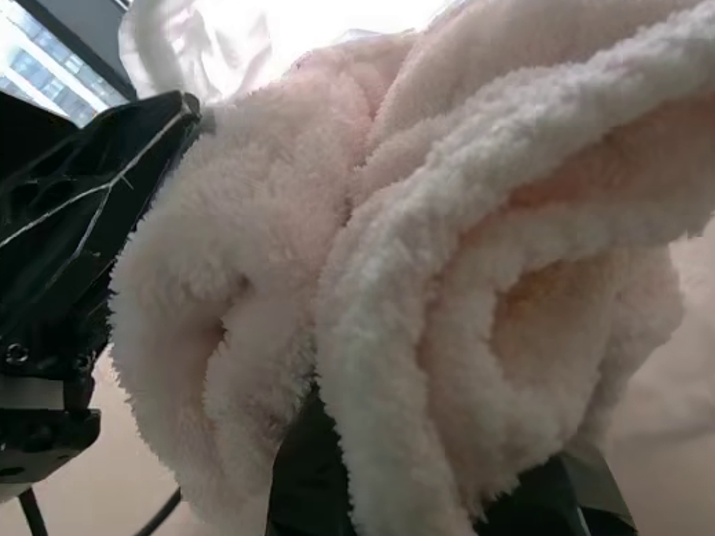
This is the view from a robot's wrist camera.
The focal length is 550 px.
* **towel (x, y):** (467, 268)
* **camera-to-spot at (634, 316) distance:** 7 centimeters
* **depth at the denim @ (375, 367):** not found
